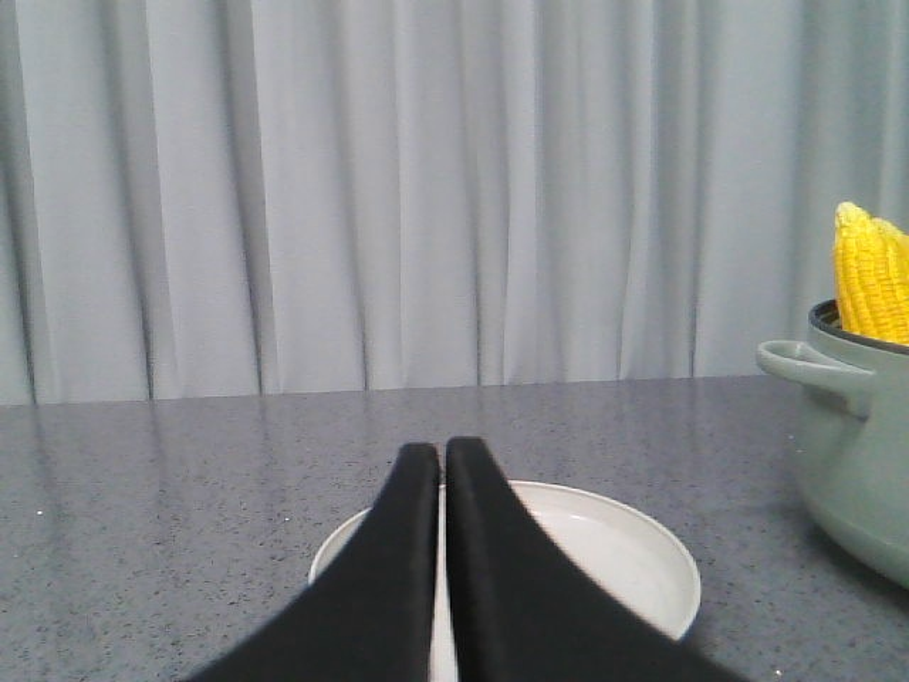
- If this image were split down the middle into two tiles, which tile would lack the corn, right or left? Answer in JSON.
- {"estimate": "left"}
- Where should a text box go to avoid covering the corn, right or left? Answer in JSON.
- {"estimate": "left"}
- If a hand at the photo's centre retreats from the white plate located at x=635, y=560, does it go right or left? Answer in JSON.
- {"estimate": "left"}
